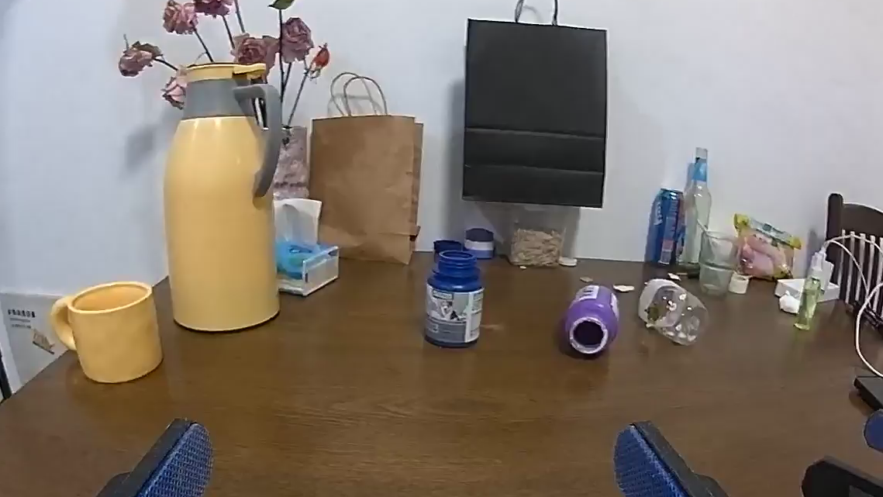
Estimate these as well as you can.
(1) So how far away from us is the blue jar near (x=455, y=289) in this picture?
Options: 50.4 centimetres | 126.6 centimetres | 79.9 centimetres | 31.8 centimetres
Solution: 50.4 centimetres
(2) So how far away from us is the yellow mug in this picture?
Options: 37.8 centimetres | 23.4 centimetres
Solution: 37.8 centimetres
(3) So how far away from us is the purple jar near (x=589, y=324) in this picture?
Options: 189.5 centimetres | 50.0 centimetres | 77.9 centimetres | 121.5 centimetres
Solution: 50.0 centimetres
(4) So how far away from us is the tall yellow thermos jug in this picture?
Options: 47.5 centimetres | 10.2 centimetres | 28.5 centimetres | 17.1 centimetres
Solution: 47.5 centimetres
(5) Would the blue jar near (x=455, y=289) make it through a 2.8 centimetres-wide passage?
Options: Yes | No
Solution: No
